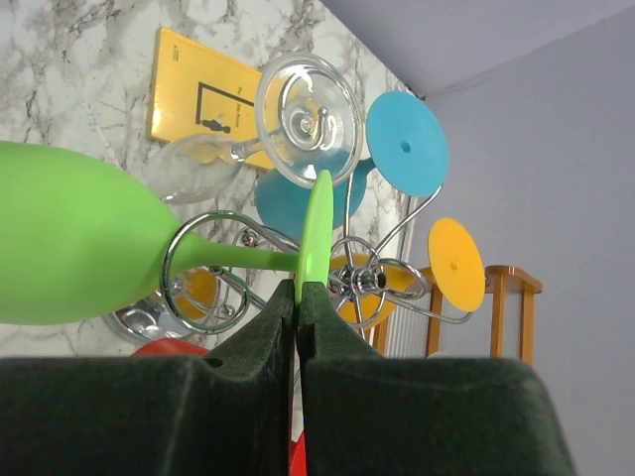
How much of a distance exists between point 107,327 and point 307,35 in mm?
568

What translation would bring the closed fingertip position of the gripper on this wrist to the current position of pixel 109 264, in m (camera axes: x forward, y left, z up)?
(-0.002, 0.073, 0.009)

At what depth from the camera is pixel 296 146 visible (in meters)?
0.20

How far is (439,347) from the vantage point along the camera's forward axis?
600 mm

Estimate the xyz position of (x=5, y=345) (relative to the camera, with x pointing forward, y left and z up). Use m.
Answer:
(0.373, 0.303, -0.102)

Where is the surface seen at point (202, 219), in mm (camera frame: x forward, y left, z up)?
(160, 48, 8)

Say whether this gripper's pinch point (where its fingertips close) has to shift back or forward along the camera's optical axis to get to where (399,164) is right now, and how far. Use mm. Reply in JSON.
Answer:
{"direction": "forward", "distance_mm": 110}

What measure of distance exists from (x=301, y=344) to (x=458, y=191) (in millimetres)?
782

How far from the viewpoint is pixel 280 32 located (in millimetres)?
644

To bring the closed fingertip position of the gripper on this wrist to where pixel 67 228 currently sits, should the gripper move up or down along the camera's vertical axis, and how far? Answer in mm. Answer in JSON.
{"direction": "up", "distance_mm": 22}

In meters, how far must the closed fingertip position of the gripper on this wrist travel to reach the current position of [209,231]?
0.41

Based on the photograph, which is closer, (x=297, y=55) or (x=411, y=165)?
(x=297, y=55)

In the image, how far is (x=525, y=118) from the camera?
753 millimetres

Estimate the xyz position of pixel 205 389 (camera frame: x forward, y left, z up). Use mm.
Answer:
(35, 10, -13)

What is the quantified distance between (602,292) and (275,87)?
59.3cm

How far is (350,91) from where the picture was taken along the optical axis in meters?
0.22

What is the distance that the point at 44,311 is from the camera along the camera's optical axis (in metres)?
0.15

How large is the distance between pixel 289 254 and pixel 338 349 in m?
0.08

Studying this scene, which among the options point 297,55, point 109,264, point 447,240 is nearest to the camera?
point 109,264

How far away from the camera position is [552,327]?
59.5 centimetres

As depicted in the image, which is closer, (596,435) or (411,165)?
(411,165)

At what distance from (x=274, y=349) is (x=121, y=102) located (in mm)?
482

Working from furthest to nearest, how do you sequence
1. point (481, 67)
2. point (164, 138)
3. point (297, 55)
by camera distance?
point (481, 67) → point (164, 138) → point (297, 55)

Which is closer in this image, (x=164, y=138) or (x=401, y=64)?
(x=164, y=138)

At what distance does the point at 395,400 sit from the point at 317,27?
0.78 m

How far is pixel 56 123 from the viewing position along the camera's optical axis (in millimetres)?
417

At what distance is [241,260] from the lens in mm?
155
